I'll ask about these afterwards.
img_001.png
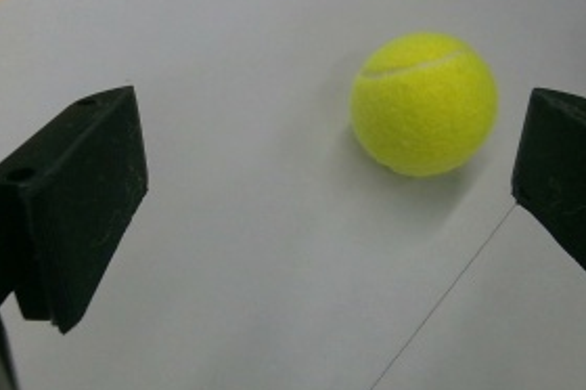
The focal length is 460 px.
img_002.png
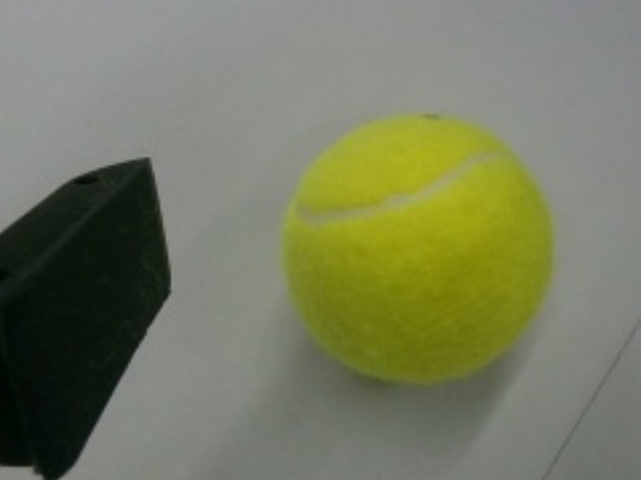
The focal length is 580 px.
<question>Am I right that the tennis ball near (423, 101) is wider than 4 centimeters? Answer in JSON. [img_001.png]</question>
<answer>{"estimate": true}</answer>
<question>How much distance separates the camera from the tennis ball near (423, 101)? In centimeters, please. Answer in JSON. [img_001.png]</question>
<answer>{"estimate_cm": 18.7}</answer>
